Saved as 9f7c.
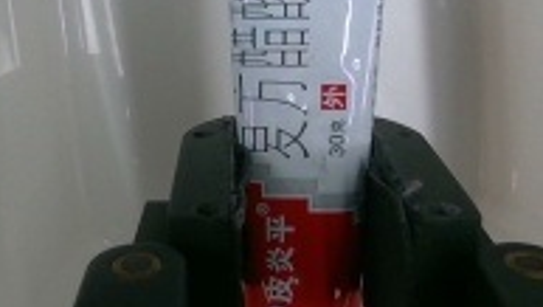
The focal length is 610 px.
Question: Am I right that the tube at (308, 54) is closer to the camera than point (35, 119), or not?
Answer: yes

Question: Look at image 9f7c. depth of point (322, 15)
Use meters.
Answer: 0.085 metres

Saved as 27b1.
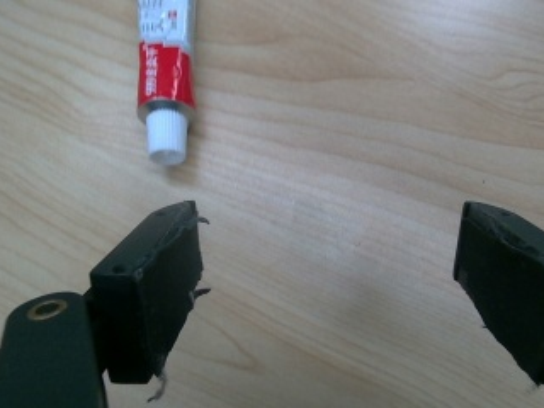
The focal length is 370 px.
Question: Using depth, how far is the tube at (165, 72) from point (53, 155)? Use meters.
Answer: 0.058 metres

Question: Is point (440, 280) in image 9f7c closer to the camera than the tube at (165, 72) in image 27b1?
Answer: yes

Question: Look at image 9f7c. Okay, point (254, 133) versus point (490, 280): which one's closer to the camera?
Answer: point (490, 280)

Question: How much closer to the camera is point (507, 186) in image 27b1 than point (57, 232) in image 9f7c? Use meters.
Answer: 0.079 metres

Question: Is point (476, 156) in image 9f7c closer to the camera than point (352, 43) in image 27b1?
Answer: no

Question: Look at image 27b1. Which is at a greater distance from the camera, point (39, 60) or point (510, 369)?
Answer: point (39, 60)

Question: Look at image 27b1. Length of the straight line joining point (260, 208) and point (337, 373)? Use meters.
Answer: 0.066 metres

